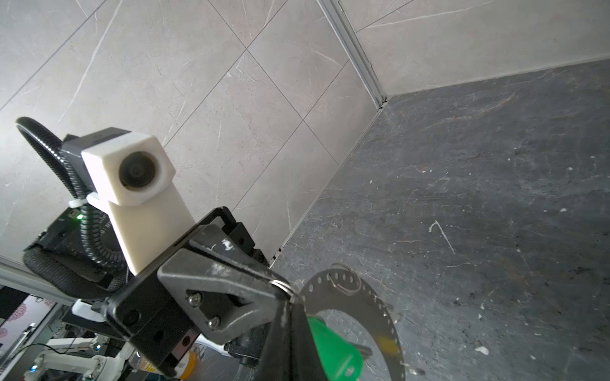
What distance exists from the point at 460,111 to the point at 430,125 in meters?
0.07

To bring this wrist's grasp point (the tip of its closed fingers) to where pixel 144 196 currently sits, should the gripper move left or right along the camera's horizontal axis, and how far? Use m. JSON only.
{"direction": "left", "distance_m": 0.088}

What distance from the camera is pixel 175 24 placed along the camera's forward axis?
1.727 feet

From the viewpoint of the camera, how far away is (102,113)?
0.50 metres

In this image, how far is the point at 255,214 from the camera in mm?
716

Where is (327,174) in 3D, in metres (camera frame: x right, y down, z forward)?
(0.135, -0.059, 0.804)

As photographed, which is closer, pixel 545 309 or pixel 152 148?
pixel 152 148

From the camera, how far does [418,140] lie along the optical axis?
0.56m

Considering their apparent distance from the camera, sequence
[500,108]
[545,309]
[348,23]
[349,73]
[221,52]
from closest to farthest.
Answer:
1. [545,309]
2. [500,108]
3. [221,52]
4. [348,23]
5. [349,73]

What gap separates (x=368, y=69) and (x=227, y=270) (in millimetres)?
840

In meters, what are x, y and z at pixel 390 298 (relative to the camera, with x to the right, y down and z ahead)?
(0.180, 0.184, 0.389)

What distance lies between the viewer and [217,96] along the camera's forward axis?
59.9 centimetres

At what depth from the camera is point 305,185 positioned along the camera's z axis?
0.77m

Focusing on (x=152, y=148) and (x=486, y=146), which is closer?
(x=152, y=148)

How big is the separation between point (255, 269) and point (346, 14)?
0.82m

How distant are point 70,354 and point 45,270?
1.17 metres

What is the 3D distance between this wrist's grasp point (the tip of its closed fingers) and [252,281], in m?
0.03

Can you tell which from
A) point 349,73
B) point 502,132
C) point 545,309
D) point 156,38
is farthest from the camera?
point 349,73

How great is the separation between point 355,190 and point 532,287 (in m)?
0.38

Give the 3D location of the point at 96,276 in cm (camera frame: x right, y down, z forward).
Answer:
(-16.4, 6.7, 18.0)

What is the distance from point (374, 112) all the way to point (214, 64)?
1.949ft

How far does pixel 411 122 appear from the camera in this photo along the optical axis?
616 millimetres

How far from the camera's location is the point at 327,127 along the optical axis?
0.77 metres

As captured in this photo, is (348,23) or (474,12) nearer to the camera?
(474,12)

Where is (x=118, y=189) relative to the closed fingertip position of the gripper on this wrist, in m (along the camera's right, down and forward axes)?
(-0.094, -0.051, 0.023)

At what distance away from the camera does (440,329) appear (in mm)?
318

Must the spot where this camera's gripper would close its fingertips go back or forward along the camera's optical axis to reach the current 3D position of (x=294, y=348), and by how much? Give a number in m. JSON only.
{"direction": "back", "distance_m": 0.027}
